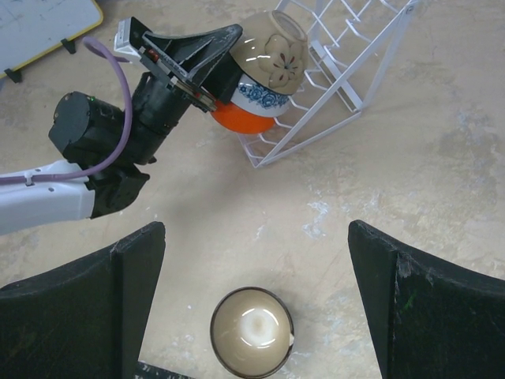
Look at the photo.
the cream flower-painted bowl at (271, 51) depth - 355 mm.
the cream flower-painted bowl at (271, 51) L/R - Right.
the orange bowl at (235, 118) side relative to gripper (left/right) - Left.
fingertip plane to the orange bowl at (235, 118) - 260 mm.
